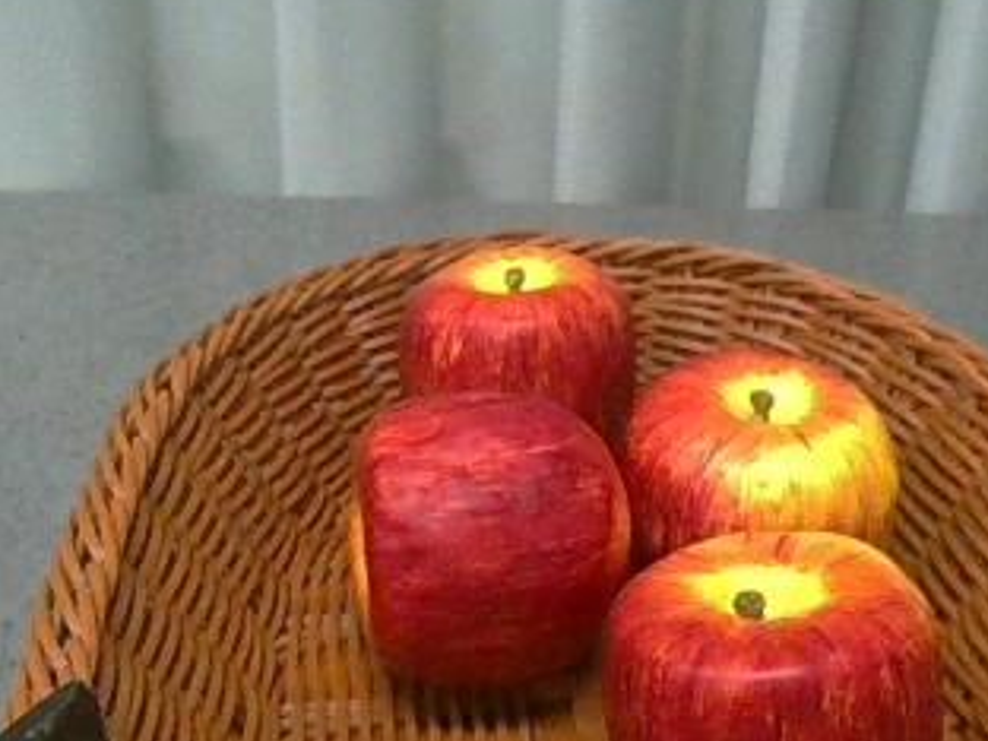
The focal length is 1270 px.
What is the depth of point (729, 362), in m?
0.322
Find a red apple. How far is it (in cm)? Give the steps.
Pixel: (511, 318)
Edge pixels: (406, 303), (634, 357)
Apparent span = sqrt((634 - 406)^2 + (357 - 303)^2) = 234 px
Real span: about 6.6 cm
Distance = focal length * real span / apparent span = 1270 * 6.6 / 234 = 35.8 cm
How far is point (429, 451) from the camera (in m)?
0.282
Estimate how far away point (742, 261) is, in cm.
40.5
